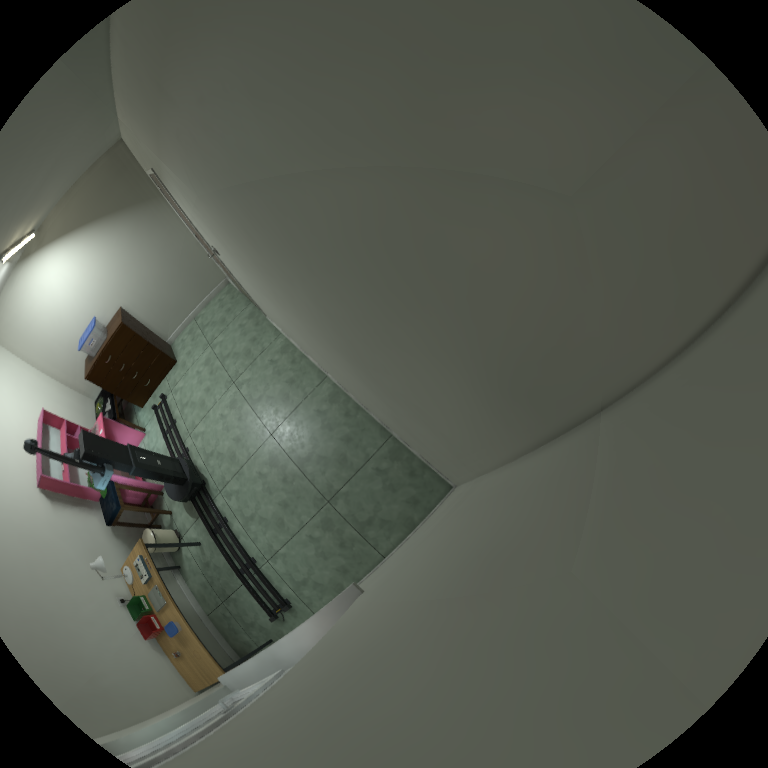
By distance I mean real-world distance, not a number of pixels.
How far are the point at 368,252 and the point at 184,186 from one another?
46.13 inches

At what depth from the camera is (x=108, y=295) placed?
2.012 m

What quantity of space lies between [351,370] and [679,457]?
1.155 meters

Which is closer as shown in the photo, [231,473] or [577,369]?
[577,369]

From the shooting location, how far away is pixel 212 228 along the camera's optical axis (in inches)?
40.91

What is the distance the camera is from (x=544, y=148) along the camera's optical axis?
3.47 inches

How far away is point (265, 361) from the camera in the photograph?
8.662 feet

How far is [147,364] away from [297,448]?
2415mm

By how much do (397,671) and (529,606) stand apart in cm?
12.2

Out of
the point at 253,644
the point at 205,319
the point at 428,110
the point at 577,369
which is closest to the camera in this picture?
the point at 428,110

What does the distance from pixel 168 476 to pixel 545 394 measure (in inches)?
104.55

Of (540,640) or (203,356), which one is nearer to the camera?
(540,640)

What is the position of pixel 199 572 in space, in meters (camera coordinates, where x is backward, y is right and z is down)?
(-1.856, -1.820, 1.860)

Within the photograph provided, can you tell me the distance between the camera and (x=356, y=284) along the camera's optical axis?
1.377 feet

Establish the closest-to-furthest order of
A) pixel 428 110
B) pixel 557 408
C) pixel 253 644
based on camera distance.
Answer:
pixel 428 110 → pixel 557 408 → pixel 253 644

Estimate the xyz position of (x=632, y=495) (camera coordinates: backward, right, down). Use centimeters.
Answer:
(-8.7, 11.9, 5.3)

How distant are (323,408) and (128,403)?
3.401m

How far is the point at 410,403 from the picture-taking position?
32.20 inches

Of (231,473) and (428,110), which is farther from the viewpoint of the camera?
(231,473)

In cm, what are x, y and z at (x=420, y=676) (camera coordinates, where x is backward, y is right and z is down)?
(-10.2, 2.3, 18.1)

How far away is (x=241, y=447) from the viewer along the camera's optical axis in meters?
2.309

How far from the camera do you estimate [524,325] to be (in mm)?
216

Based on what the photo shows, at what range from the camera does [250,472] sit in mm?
2197
